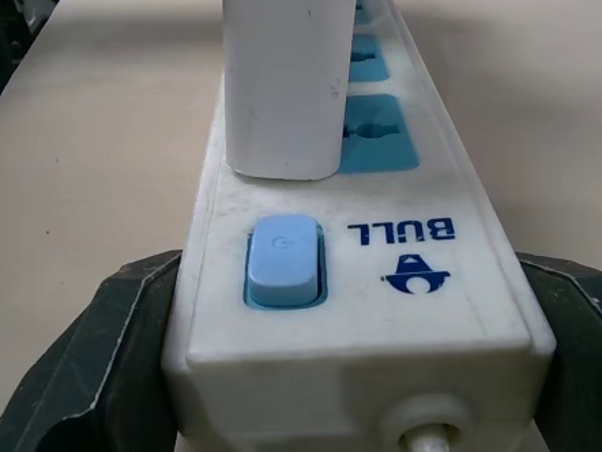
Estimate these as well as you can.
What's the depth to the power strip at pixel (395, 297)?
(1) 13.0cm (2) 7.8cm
2

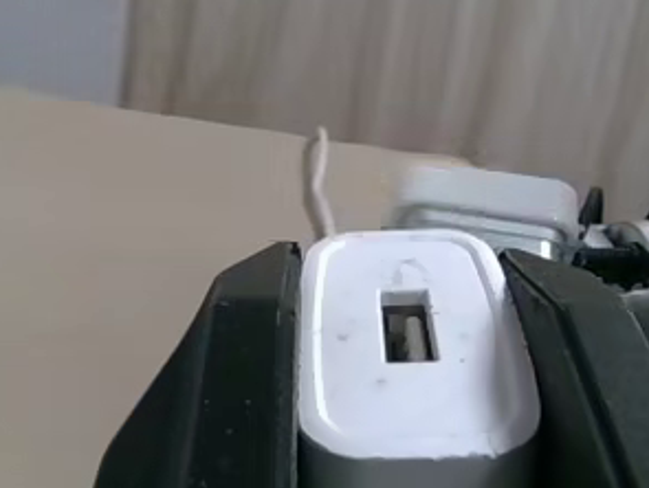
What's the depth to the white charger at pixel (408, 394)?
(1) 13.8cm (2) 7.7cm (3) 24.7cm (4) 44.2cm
2

